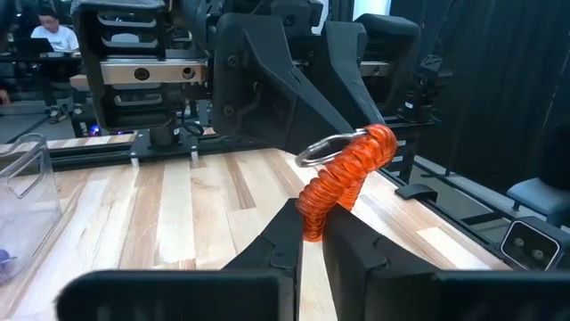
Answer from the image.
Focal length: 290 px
Query: Find the distance between the point at (x=418, y=122) and the camera.
A. 1.27 m B. 0.73 m
Result: B
Query: What's the z-distance of the point at (x=232, y=82) from the camera?
A. 0.13 m B. 0.27 m C. 0.55 m
Result: A
Query: the point at (x=479, y=52) further than 3 m from cam
A. Yes B. No
Result: B
